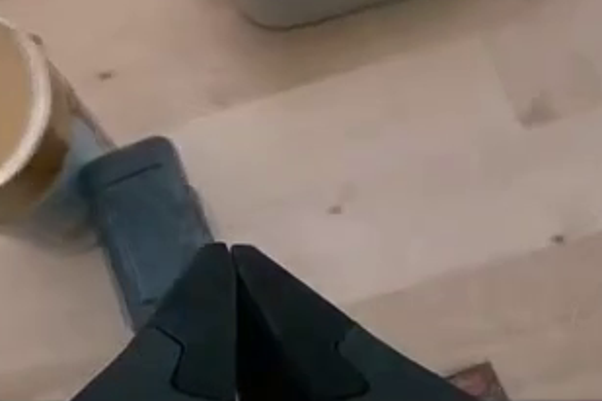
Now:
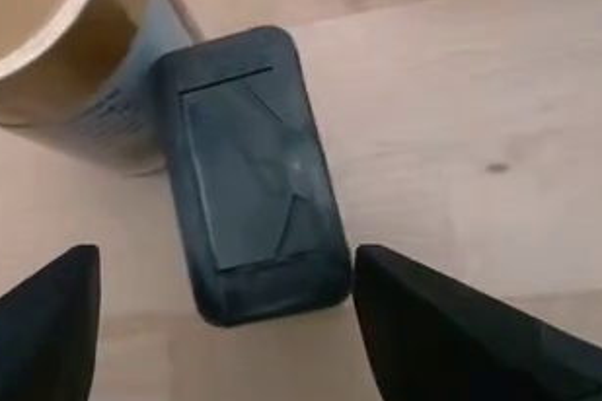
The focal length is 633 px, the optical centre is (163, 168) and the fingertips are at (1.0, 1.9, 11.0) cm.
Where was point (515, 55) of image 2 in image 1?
[333, 129]
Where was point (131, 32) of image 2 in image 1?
[65, 152]
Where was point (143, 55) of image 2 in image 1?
[73, 166]
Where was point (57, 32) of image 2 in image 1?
[20, 161]
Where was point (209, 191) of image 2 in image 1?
[132, 251]
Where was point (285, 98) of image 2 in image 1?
[171, 184]
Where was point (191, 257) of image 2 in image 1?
[123, 297]
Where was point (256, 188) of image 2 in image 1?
[161, 245]
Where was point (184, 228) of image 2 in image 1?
[120, 279]
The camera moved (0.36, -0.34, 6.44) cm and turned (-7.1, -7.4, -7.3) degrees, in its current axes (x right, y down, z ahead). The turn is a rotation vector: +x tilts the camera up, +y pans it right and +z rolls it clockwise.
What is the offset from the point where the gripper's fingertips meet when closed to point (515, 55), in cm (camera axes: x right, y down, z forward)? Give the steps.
Same point in image 1: (333, 129)
Lens distortion: small
With the camera's turn undone = (333, 129) rotated by (7.1, 7.4, 7.3) degrees = (436, 75)
Disparity in x = 436 − 515 = -79 px
Pixels from centre = 436 − 163 = 273 px
Depth = (focal length × move right − pixels from centre × move ahead) / disparity = (633 × 0.36 − 273 × 6.44) / (-79) = (227.88 − 1758.12) / (-79) = -1530.24 / (-79) = 19.4 cm
Right of the camera = (x − centre x) × depth / focal length = (515 − 163) × 19.4 / 633 = 10.8 cm
Down from the camera = (y − centre y) × depth / focal length = (55 − 168) × 19.4 / 633 = -3.5 cm
Offset = (right, down, depth) − fingertips = (10.8, -3.5, 19.4) − (1.0, 1.9, 11.0) = (9.8, -5.4, 8.4) cm
Would the fingertips close on that exact spot? no
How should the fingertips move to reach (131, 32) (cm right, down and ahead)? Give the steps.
Same point in image 1: (65, 152)
Lens distortion: small
With the camera's turn undone = (65, 152) rotated by (7.1, 7.4, 7.3) degrees = (155, 66)
Disparity in y = 66 − 32 = 34 px
Pixels from centre = 66 − 168 = -102 px
Depth = (focal length × move down − pixels from centre × move ahead) / disparity = (633 × (-0.34) − (-102) × 6.44) / 34 = (-215.22 − (-656.88)) / 34 = 441.66 / 34 = 13.0 cm
Right of the camera = (x − centre x) × depth / focal length = (131 − 163) × 13.0 / 633 = -0.7 cm
Down from the camera = (y − centre y) × depth / focal length = (32 − 168) × 13.0 / 633 = -2.8 cm
Offset = (right, down, depth) − fingertips = (-0.7, -2.8, 13.0) − (1.0, 1.9, 11.0) = (-1.7, -4.7, 2.0) cm
Would the fingertips close on that exact spot? no
